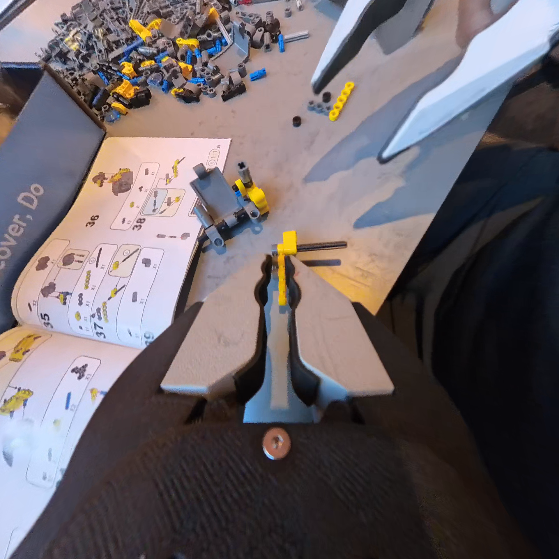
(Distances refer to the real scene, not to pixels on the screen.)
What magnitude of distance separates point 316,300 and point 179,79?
0.264 m

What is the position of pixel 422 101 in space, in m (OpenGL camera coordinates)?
(0.065, 0.081, -0.106)

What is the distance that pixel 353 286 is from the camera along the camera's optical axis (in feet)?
0.510

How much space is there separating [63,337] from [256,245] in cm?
15.1

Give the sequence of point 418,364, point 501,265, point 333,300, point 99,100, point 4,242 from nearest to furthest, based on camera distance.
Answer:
point 418,364
point 333,300
point 4,242
point 501,265
point 99,100

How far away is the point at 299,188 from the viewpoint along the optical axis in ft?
0.597

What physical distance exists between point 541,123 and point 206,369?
1452 millimetres

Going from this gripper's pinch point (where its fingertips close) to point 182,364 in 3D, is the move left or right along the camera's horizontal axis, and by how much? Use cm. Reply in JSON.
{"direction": "left", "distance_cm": 2.9}

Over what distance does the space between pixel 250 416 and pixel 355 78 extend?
279 mm

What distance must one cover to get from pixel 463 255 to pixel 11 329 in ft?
1.310

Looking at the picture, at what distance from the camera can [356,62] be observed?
21.0cm

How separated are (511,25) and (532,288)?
0.150 m

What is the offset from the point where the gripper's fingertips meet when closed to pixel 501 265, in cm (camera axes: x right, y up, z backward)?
(17.9, -0.4, -3.6)

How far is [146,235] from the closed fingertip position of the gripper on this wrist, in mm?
105

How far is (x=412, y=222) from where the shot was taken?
0.162m

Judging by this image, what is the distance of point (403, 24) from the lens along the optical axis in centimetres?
13.5

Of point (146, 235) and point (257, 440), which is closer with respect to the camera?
point (257, 440)

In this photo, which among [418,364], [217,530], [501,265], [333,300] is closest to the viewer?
[217,530]

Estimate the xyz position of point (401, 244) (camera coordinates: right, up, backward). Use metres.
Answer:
(0.082, 0.023, -0.158)

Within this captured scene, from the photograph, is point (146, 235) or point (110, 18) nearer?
point (146, 235)

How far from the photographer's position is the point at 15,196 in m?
0.168

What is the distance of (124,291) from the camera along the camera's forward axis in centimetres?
16.1

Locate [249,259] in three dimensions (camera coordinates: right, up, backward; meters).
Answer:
(-0.022, 0.014, -0.171)

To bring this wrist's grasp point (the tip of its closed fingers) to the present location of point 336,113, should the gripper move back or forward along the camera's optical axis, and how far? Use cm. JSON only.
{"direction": "forward", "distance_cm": 4.0}

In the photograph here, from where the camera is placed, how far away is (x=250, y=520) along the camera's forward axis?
0.040 metres

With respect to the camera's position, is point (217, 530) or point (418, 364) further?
point (418, 364)

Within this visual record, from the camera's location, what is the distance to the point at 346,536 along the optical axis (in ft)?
0.127
